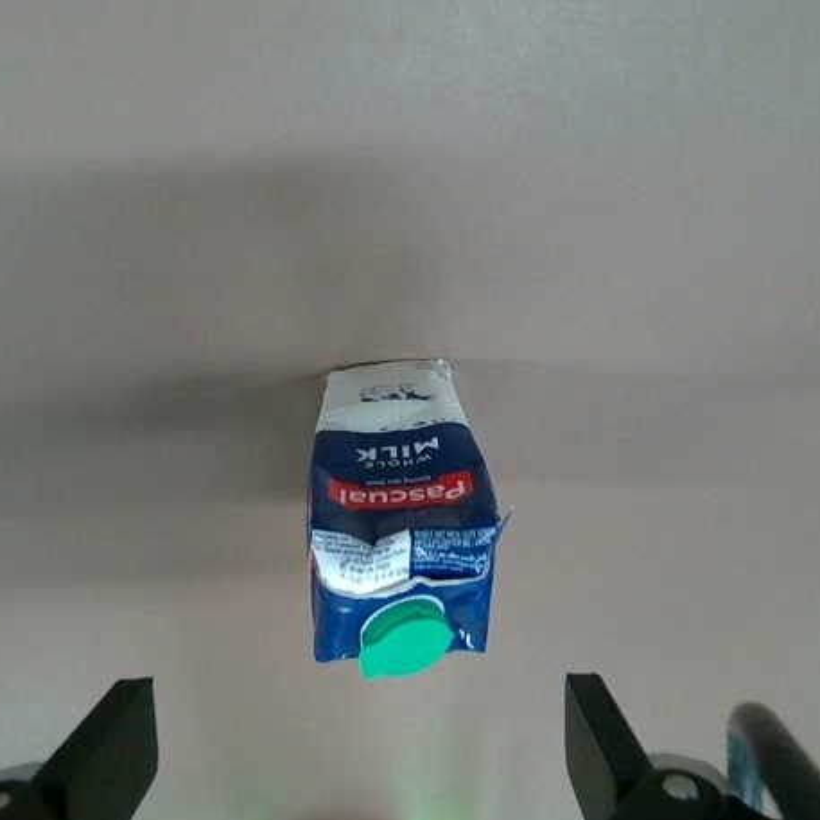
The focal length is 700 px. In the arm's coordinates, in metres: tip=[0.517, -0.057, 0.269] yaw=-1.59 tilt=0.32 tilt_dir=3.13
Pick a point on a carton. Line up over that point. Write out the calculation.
Carton: pixel (402, 521)
Where the gripper would land: (381, 340)
Error right in the image ~ 0.011 m
Error up in the image ~ -0.009 m
Image right, in the arm's axes = (cos(yaw), sin(yaw)) = (cos(-1.59), sin(-1.59)) = (-0.019, -1.000)
Image up, in the arm's axes = (-sin(yaw), cos(yaw)) = (1.000, -0.019)
Move = error right * image right + error up * image up = 0.011 * (-0.019, -1.000) + (-0.009) * (1.000, -0.019) = (-0.009, -0.011) m
Target = tip + move = (0.517, -0.057) + (-0.009, -0.011) = (0.508, -0.068) m
Length of the move = sqrt((-0.009)**2 + (-0.011)**2) = 0.014 m
Lined up before moving (within 0.02 m)? 0.014 < 0.02, so yes
